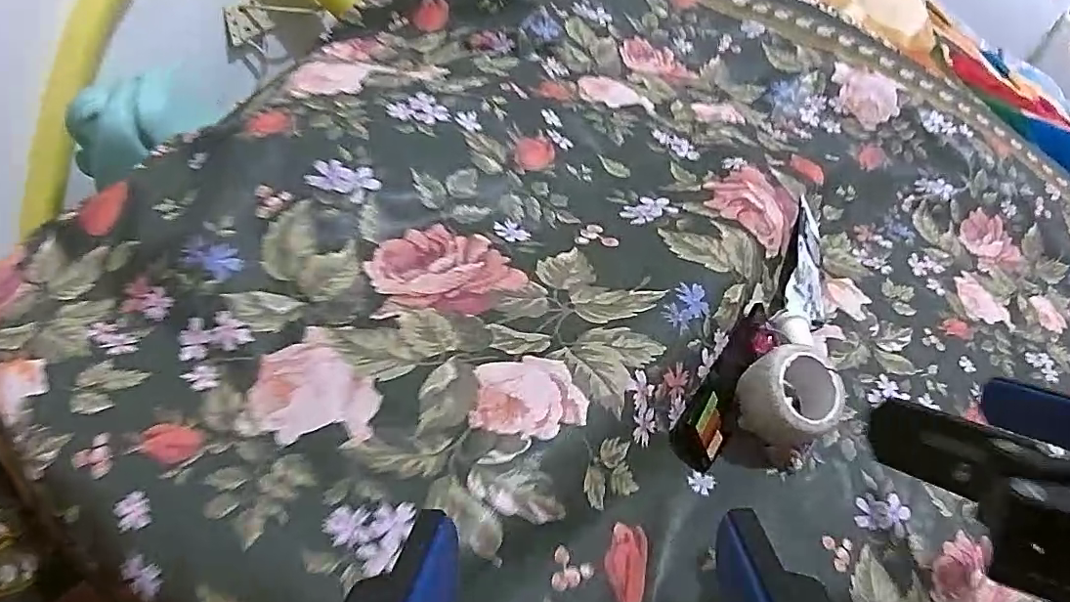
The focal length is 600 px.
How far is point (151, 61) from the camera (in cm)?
61.0
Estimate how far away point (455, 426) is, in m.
0.167
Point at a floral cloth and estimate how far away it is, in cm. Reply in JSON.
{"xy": [459, 265], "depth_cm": 21.5}
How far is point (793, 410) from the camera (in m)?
0.206
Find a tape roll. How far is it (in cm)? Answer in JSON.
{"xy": [791, 393], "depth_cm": 22.3}
